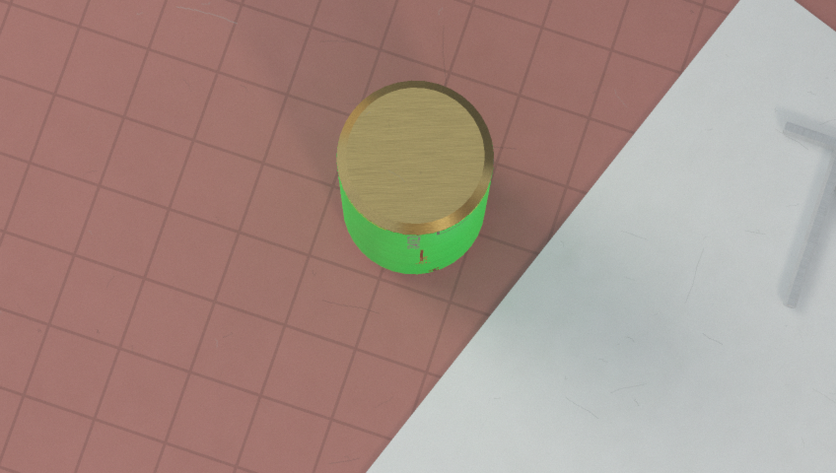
[request] What distance separates the can at (414, 175) from the camera?
[reply] 106.5 cm
[request] What's the distance to the point at (48, 470) from the camera position?
[reply] 116.6 cm
[request] What distance separates the point at (832, 188) from the camera?
[reply] 118.2 cm
[request] Depth reading at the point at (787, 128)?
[reply] 118.6 cm
